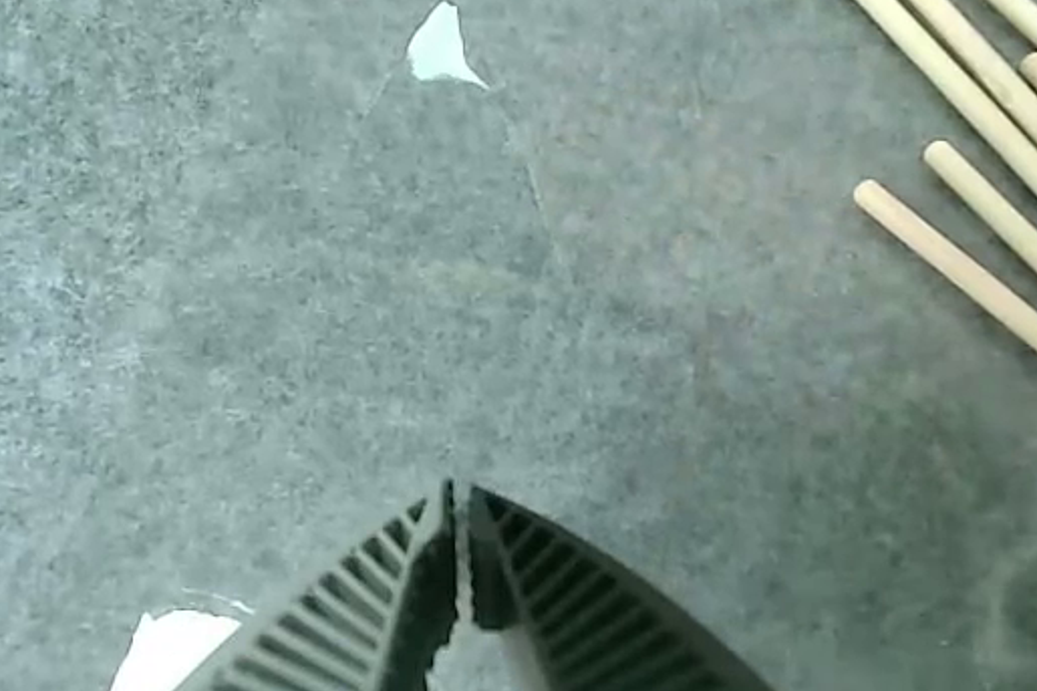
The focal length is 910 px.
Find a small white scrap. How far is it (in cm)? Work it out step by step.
Location: (435, 49)
Edges: (411, 65), (462, 45)
Span in the image = sqrt((462 - 411)^2 + (65 - 45)^2) = 55 px
Physical span ≈ 1.3 cm
Depth = focal length * physical span / span in the image = 910 * 1.3 / 55 = 21.5 cm
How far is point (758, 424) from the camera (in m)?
0.190
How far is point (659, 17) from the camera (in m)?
0.208
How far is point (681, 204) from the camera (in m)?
0.200
